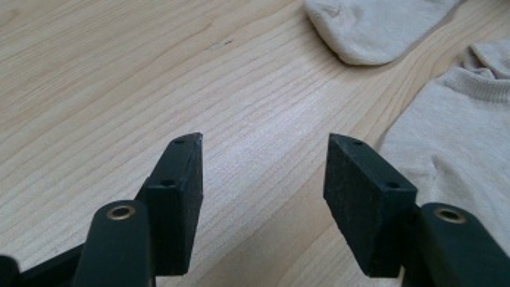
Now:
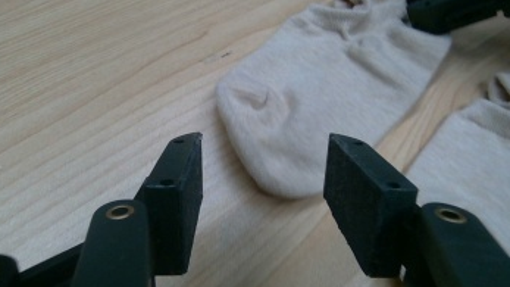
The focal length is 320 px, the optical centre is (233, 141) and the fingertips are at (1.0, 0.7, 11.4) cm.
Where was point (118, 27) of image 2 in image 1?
[134, 24]
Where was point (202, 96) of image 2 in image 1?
[209, 78]
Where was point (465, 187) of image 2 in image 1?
[438, 141]
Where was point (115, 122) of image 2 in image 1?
[137, 103]
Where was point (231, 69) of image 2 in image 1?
[234, 55]
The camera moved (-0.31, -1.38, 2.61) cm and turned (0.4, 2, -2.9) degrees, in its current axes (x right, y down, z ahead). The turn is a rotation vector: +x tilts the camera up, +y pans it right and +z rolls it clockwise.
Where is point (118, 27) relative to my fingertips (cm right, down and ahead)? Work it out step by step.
In image 1: (134, 24)
Lens distortion: small
Without the rotation = (134, 24) rotated by (-0.4, -2, 2.9) degrees = (128, 20)
Shift in x = 128 - 118 = 10 px
Pixels from centre = 128 - 233 = -105 px
Depth = (focal length × move right - pixels from centre × move ahead) / shift = (320 × (-0.31) - (-105) × 2.61) / 10 = (-99.2 - (-274.05)) / 10 = 174.85 / 10 = 17.5 cm
Right of the camera = (x - centre x) × depth / focal length = (118 - 233) × 17.5 / 320 = -6.3 cm
Down from the camera = (y - centre y) × depth / focal length = (27 - 141) × 17.5 / 320 = -6.2 cm
From the fingertips = (right, down, depth) - fingertips = (-6.3, -6.2, 17.5) - (1.0, 0.7, 11.4) = (-7.3, -6.9, 6.1) cm
Between the fingers? no
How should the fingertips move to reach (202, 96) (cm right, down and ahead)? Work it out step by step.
In image 1: (209, 78)
Lens distortion: small
Without the rotation = (209, 78) rotated by (-0.4, -2, 2.9) degrees = (201, 79)
Shift in y = 79 - 96 = -17 px
Pixels from centre = 79 - 141 = -62 px
Depth = (focal length × move down - pixels from centre × move ahead) / shift = (320 × (-1.38) - (-62) × 2.61) / (-17) = (-441.6 - (-161.82)) / (-17) = -279.78 / (-17) = 16.5 cm
Right of the camera = (x - centre x) × depth / focal length = (202 - 233) × 16.5 / 320 = -1.6 cm
Down from the camera = (y - centre y) × depth / focal length = (96 - 141) × 16.5 / 320 = -2.3 cm
From the fingertips = (right, down, depth) - fingertips = (-1.6, -2.3, 16.5) - (1.0, 0.7, 11.4) = (-2.6, -3.0, 5.1) cm
Between the fingers? no
